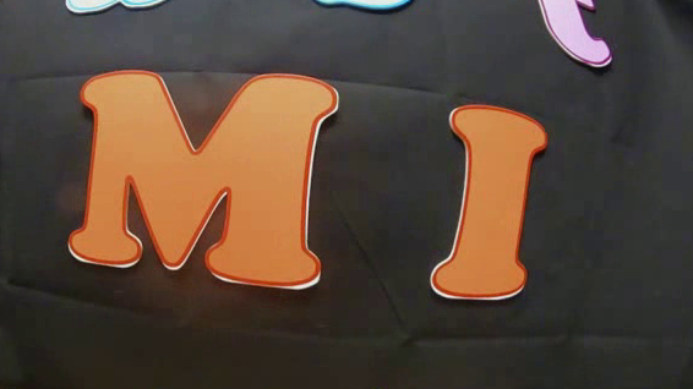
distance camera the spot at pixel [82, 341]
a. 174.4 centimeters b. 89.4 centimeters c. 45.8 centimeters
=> c
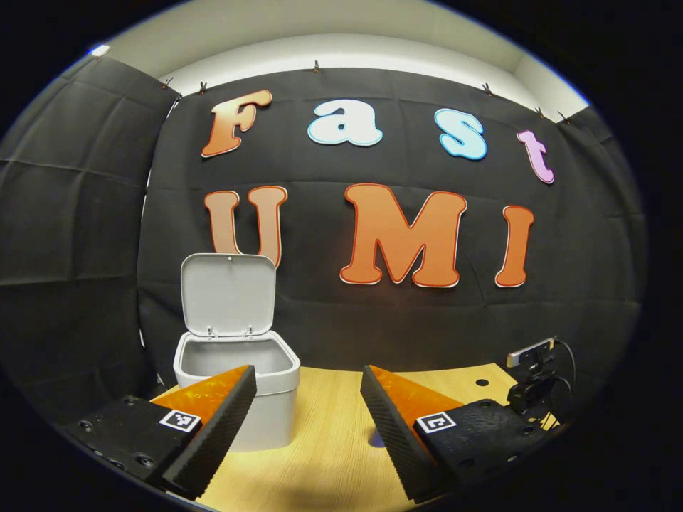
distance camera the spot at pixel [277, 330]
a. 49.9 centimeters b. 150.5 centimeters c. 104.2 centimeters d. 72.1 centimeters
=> d
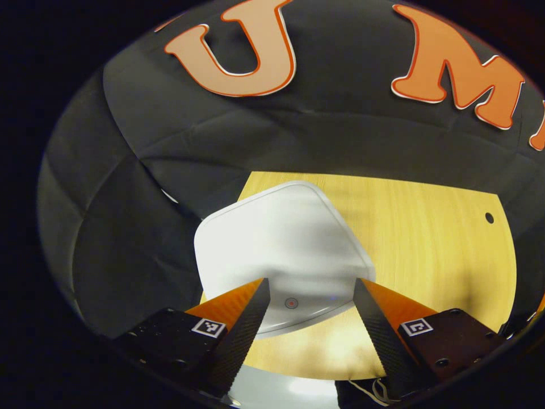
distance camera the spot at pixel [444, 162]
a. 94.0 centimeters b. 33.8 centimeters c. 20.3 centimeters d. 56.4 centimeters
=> b
